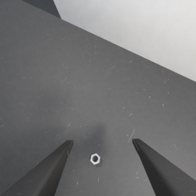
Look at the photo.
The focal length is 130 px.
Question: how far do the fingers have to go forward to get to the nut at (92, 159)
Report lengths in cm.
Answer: 8.2

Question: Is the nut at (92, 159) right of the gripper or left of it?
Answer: left

